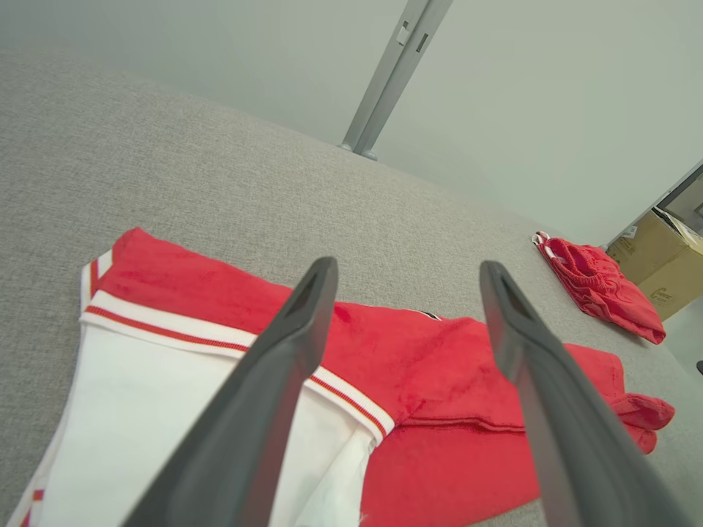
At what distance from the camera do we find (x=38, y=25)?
0.461 m

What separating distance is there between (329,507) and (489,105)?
68.1cm

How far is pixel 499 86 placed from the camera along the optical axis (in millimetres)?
614

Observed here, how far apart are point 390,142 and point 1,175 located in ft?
1.881

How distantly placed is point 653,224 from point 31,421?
130.5cm

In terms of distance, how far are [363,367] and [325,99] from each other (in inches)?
20.66

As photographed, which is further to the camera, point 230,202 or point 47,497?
point 230,202

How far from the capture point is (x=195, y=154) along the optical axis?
283 millimetres

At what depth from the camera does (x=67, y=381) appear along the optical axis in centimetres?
16.1

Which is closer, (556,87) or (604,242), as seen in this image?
(556,87)

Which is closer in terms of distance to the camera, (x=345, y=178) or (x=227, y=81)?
(x=345, y=178)

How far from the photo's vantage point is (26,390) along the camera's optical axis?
153 millimetres

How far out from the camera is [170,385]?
16.8 cm

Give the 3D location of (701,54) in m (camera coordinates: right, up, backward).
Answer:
(0.685, 0.413, -0.590)

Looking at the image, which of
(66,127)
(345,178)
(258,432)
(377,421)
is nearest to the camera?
(258,432)

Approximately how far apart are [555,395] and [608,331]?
42.7 cm

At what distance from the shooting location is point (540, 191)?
2.652 feet

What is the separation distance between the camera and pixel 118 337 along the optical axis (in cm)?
16.8

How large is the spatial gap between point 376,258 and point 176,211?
0.143 m

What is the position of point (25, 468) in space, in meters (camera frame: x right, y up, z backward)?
(-0.119, -0.075, -0.140)

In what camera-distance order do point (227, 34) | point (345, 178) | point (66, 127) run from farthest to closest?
point (227, 34) > point (345, 178) > point (66, 127)

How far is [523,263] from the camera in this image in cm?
40.7

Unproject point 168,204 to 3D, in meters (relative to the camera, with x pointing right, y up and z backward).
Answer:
(-0.115, 0.037, -0.240)
